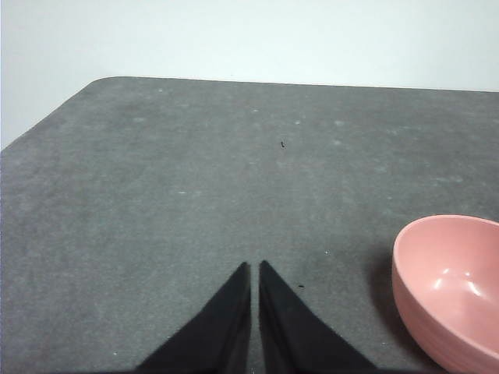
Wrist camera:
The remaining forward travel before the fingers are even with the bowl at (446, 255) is five inches.
